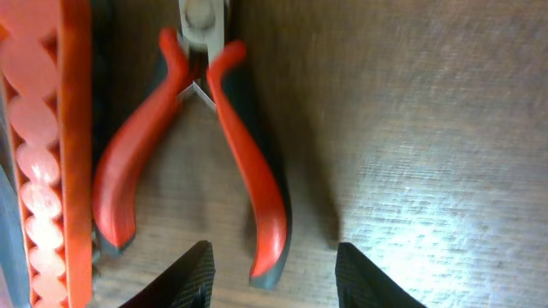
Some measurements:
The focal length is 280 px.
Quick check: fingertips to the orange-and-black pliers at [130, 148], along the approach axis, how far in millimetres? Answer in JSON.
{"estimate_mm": 7}
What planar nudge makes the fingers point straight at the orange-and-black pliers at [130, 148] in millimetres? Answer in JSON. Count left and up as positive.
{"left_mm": 44, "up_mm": 37}
